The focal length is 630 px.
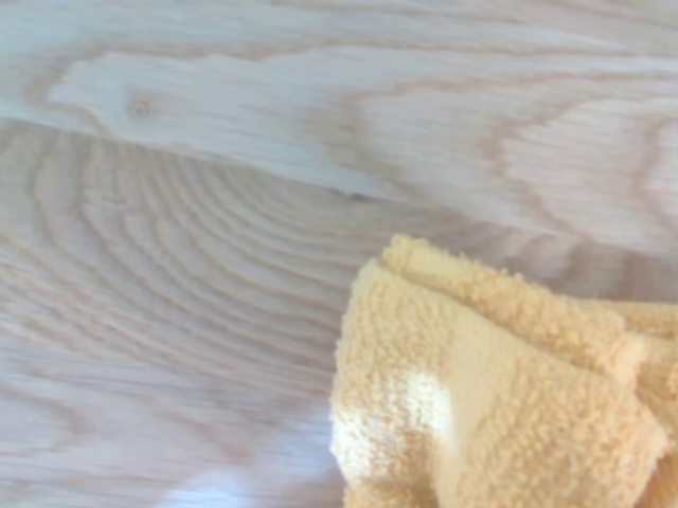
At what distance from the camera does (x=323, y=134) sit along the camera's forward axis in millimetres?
158

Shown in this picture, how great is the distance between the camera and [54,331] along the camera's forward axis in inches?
5.97

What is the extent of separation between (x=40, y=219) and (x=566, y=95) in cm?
13.3

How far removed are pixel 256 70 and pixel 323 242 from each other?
1.81 inches

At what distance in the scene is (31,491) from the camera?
0.150 m

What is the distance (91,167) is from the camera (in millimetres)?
154

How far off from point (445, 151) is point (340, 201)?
0.097ft

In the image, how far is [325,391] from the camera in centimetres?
15.6

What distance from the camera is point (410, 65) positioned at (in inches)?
6.34

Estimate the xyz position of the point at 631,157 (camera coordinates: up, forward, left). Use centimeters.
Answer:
(2.6, 16.4, -7.3)

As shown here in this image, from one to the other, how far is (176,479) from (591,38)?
0.151m

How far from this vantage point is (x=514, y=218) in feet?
0.527

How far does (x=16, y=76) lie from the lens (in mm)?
154

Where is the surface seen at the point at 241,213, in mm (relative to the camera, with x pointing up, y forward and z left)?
(11, 156, 26)

